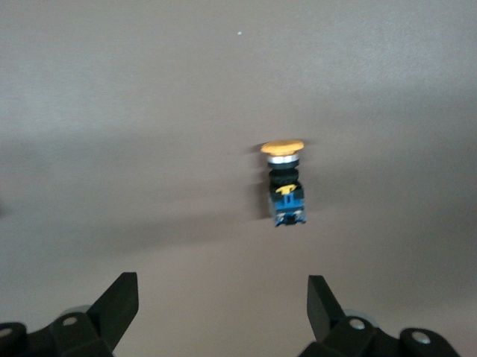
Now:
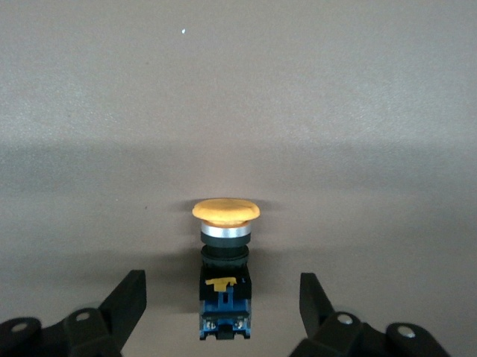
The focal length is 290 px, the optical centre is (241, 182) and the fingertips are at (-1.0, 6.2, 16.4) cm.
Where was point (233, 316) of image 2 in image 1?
[294, 210]
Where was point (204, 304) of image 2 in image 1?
[276, 205]
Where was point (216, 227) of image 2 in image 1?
[278, 156]
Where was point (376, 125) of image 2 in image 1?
[376, 77]
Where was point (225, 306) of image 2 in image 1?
[288, 205]
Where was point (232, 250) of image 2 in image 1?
[290, 170]
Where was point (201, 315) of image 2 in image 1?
[275, 212]
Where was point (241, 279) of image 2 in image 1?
[297, 186]
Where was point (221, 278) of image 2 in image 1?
[286, 186]
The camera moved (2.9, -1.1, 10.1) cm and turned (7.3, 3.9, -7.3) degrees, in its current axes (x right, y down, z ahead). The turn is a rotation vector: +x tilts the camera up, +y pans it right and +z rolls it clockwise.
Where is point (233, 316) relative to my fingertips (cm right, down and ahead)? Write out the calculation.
Match in image 1: (294, 210)
Lens distortion: small
Corrected for the turn = (294, 210) rotated by (-7.3, -3.9, 7.3) degrees = (268, 253)
Disparity in y = 253 - 316 = -63 px
Pixels from centre = 253 - 182 = 71 px
Depth = (focal length * move down - pixels from centre * move ahead) / disparity = (290 * (-1.1) - 71 * 10.1) / (-63) = (-319 - 717.1) / (-63) = -1036.1 / (-63) = 16.4 cm
Right of the camera = (x - centre x) * depth / focal length = (233 - 241) * 16.4 / 290 = -0.5 cm
Down from the camera = (y - centre y) * depth / focal length = (316 - 182) * 16.4 / 290 = 7.6 cm
Offset = (right, down, depth) - fingertips = (-0.5, 7.6, 16.4) - (-1.0, 6.2, 16.4) = (0.5, 1.4, 0.0) cm
If I closed now, would that point be between the fingertips? maybe
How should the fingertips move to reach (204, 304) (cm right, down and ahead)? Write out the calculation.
Match in image 1: (276, 205)
Lens distortion: small
Corrected for the turn = (276, 205) rotated by (-7.3, -3.9, 7.3) degrees = (251, 246)
Disparity in y = 246 - 304 = -58 px
Pixels from centre = 246 - 182 = 64 px
Depth = (focal length * move down - pixels from centre * move ahead) / disparity = (290 * (-1.1) - 64 * 10.1) / (-58) = (-319 - 646.4) / (-58) = -965.4 / (-58) = 16.6 cm
Right of the camera = (x - centre x) * depth / focal length = (204 - 241) * 16.6 / 290 = -2.1 cm
Down from the camera = (y - centre y) * depth / focal length = (304 - 182) * 16.6 / 290 = 7.0 cm
Offset = (right, down, depth) - fingertips = (-2.1, 7.0, 16.6) - (-1.0, 6.2, 16.4) = (-1.1, 0.8, 0.2) cm
If I closed now, would that point be between the fingertips? yes
